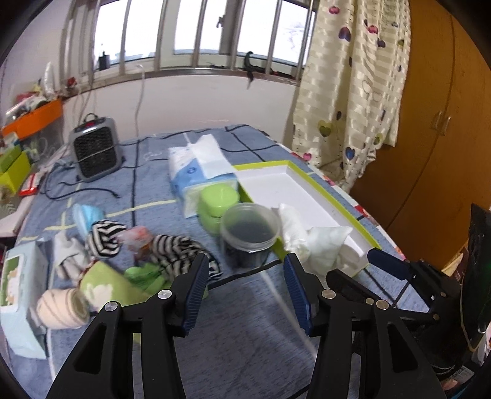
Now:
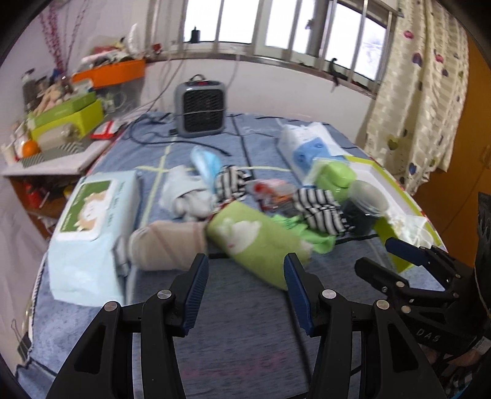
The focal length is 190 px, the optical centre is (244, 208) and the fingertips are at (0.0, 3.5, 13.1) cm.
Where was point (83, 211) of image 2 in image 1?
[8, 288]
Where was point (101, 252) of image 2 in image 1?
[23, 320]
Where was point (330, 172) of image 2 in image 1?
[203, 201]
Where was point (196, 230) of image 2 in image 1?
[66, 299]
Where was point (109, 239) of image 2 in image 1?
[23, 310]
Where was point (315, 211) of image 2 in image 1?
[165, 263]
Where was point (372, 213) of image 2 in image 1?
[244, 248]
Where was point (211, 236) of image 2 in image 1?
[85, 298]
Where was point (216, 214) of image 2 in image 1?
[81, 280]
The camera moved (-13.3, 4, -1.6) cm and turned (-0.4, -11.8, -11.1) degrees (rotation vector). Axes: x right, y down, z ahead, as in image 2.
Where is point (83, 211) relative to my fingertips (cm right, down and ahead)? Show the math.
Same point in image 1: (8, 288)
Lens distortion: too large to triangulate
Depth ≈ 14.1 cm
Right of the camera ≈ -16.4 cm
Down from the camera ≈ 0.2 cm
From the fingertips = (right, down, depth) − fingertips = (-16.4, 0.2, 14.1) − (0.0, 3.5, 13.1) = (-16.4, -3.3, 1.0) cm
Between the fingers? no
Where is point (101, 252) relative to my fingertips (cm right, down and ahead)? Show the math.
Same point in image 1: (23, 320)
Lens distortion: too large to triangulate
Depth ≈ 12.5 cm
Right of the camera ≈ -12.3 cm
Down from the camera ≈ 3.7 cm
From the fingertips = (right, down, depth) − fingertips = (-12.3, 3.7, 12.5) − (0.0, 3.5, 13.1) = (-12.3, 0.2, -0.6) cm
Between the fingers? no
